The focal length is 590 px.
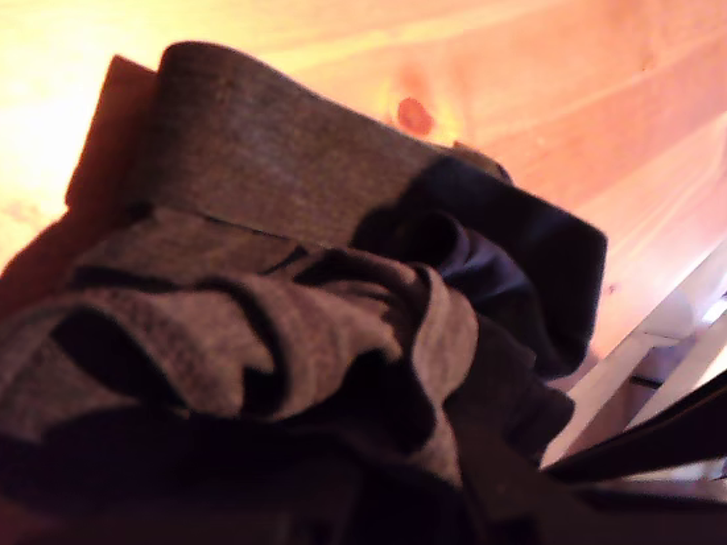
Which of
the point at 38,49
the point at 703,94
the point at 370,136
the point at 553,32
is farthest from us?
the point at 703,94

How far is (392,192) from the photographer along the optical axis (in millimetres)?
176

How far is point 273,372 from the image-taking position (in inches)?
4.23

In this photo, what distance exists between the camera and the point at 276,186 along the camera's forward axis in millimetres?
148

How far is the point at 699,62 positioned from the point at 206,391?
361 millimetres

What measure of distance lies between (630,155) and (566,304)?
5.57 inches

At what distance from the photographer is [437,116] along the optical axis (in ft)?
0.685

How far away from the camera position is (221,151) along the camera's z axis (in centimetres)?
13.8

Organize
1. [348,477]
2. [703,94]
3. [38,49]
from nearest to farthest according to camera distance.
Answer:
[348,477], [38,49], [703,94]

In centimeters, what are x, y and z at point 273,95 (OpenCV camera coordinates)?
(-2.1, -4.2, 14.3)

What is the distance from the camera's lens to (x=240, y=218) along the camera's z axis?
0.470 feet

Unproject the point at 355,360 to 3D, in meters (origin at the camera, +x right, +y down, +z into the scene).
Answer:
(-0.001, 0.017, 0.114)

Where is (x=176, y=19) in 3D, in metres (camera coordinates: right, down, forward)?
(-0.045, -0.061, 0.146)

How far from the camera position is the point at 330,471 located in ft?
0.299

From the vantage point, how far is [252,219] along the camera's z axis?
5.73 inches

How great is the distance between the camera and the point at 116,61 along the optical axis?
13.9 cm

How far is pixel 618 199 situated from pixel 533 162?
0.255ft

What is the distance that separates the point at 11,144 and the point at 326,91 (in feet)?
0.272

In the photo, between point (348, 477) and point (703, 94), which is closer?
point (348, 477)

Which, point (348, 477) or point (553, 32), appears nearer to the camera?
point (348, 477)

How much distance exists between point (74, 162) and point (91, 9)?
34 mm

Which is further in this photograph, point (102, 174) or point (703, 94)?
point (703, 94)

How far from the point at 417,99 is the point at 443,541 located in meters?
0.148
